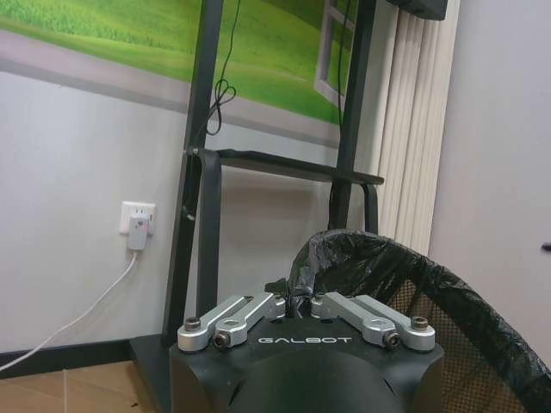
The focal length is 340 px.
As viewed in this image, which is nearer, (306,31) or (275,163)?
(275,163)

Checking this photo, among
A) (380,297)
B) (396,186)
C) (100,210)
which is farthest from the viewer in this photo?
(396,186)

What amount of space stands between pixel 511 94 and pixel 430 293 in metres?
1.196

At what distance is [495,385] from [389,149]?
99.6 centimetres

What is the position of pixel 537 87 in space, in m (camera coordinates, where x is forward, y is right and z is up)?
(1.099, 0.852, 0.411)

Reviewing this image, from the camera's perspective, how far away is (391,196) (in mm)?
1196

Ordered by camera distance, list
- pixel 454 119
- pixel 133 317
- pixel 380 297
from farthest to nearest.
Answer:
1. pixel 454 119
2. pixel 133 317
3. pixel 380 297

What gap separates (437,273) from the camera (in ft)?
0.970

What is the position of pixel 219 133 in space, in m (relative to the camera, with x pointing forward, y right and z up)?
(0.991, -0.170, 0.230)

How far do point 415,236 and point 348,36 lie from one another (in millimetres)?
775

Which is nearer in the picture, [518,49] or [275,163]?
[275,163]

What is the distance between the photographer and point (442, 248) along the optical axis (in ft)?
4.357

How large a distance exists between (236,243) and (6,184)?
594 millimetres

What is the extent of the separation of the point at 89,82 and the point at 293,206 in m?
0.686

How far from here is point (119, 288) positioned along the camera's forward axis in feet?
2.940

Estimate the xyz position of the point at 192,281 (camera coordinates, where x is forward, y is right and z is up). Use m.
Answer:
(1.000, -0.250, -0.205)

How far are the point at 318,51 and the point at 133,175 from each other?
2.413 ft

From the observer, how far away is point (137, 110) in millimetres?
868

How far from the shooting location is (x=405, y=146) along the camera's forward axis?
3.987ft

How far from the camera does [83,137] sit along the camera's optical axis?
812 millimetres

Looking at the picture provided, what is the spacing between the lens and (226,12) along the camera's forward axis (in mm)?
961

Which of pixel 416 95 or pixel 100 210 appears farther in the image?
pixel 416 95

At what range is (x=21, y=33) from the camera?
728 millimetres
